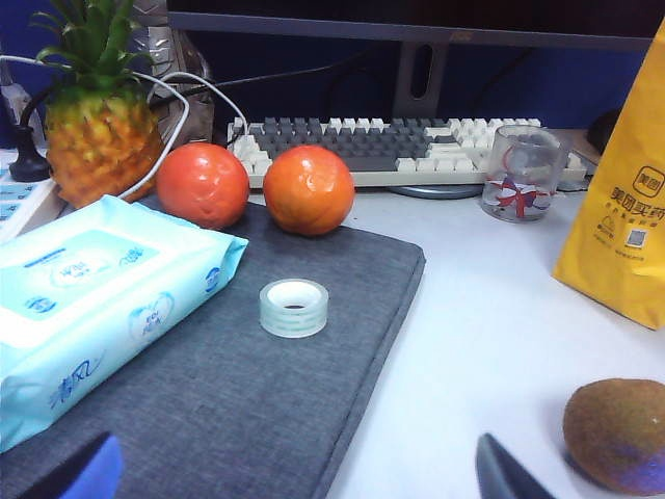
Of the tape roll @ 292,304 and the yellow paper bag @ 613,255, the one in front from the camera's view is the tape roll.
The physical width of the tape roll @ 292,304 comes out to 0.044 meters.
